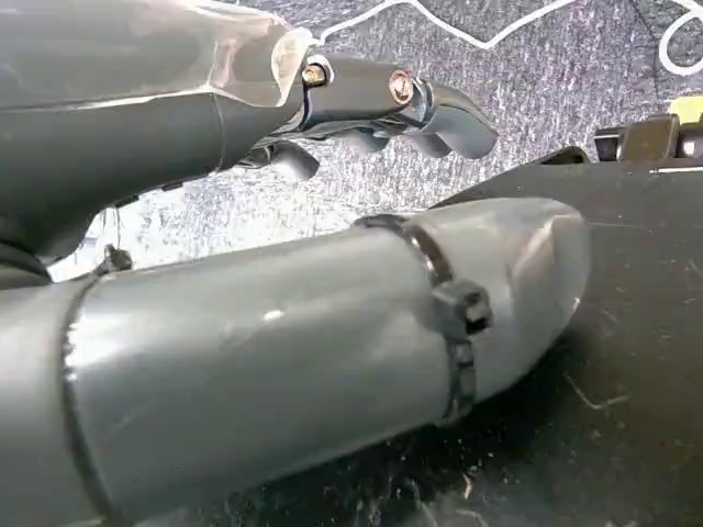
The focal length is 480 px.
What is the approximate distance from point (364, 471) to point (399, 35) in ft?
2.861

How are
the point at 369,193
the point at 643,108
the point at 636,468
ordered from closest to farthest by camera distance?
the point at 636,468
the point at 643,108
the point at 369,193

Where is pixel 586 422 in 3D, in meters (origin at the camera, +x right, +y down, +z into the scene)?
(0.026, 0.017, 0.051)

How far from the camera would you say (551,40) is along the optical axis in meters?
0.657

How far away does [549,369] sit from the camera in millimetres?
59

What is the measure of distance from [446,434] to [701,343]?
3.3 cm

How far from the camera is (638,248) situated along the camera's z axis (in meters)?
0.080

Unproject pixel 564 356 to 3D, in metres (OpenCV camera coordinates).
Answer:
(0.027, 0.012, 0.060)

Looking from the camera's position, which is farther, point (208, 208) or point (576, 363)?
point (208, 208)

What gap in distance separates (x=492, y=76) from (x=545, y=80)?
0.272ft

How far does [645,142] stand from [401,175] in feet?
2.137

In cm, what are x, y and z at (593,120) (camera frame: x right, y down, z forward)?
(32.0, -18.9, 61.8)

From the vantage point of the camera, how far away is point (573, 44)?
2.093 feet

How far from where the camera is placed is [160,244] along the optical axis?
117.7 centimetres

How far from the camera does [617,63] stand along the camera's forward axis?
60.0 cm

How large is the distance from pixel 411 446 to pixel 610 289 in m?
0.040

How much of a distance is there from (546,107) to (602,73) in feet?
0.259

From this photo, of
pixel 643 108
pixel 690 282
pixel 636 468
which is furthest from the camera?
pixel 643 108

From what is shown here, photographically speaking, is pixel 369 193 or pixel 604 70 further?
pixel 369 193

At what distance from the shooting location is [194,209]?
3.635ft

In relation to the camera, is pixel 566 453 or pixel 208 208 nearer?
pixel 566 453

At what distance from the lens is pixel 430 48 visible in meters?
0.781

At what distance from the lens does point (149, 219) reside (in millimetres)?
1203
